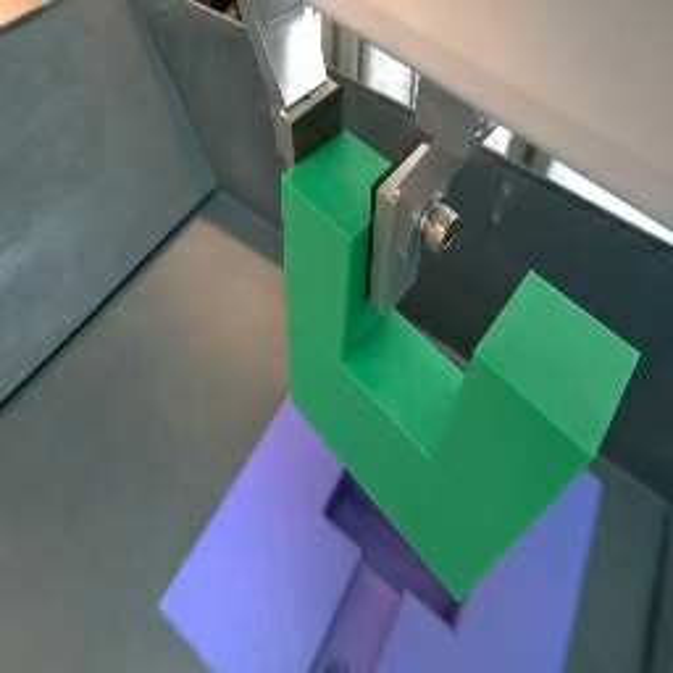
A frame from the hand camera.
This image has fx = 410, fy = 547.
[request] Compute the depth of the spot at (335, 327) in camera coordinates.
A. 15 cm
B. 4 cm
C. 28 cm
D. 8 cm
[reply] A.
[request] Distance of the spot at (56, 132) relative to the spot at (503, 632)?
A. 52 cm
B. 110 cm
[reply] A.
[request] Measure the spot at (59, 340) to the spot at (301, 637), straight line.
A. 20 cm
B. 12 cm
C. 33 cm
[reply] C.
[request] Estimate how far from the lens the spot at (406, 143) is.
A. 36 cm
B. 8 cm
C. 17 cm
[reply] A.
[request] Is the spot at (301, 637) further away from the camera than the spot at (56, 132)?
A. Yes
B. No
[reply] B.
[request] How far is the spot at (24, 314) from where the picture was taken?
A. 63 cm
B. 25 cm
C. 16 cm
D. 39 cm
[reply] D.
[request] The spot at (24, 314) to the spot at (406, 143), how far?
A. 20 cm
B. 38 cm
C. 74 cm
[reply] B.
